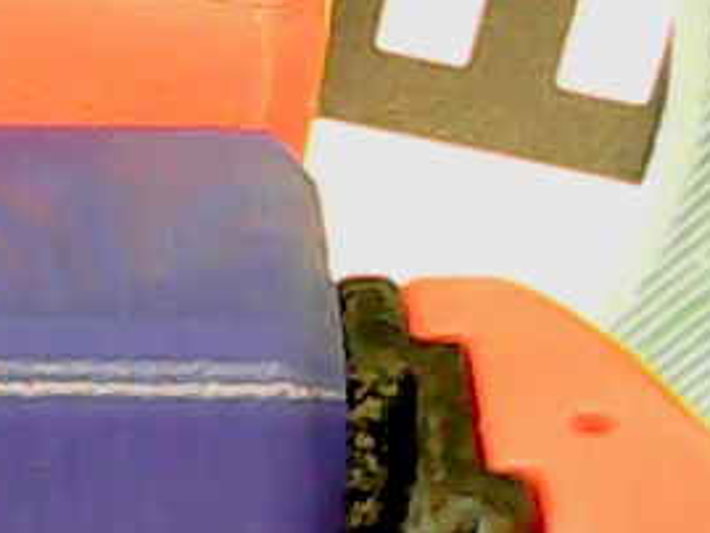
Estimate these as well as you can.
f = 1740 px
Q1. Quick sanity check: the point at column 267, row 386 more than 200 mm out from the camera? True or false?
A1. false

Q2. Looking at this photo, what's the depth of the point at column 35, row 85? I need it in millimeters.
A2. 149 mm

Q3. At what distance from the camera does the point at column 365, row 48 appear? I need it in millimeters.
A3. 186 mm

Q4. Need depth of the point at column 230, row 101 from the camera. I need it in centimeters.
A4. 14.9 cm

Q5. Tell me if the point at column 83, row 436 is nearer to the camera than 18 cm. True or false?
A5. true

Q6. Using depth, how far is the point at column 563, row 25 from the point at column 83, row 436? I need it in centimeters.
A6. 10.2 cm

